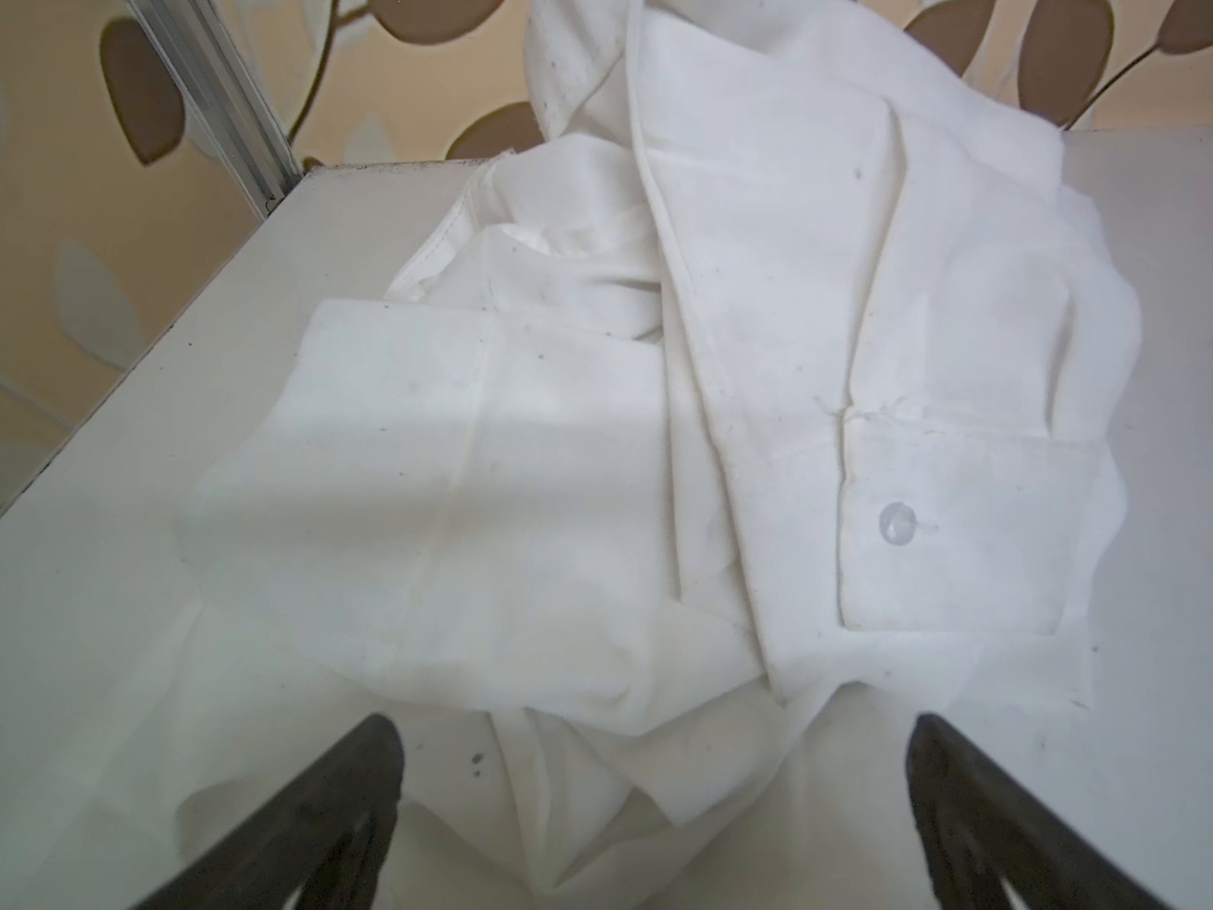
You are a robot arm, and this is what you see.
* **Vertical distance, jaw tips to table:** 6.1 centimetres
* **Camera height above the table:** 16.5 centimetres
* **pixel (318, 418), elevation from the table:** 7.3 centimetres
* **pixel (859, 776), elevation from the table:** 0.0 centimetres
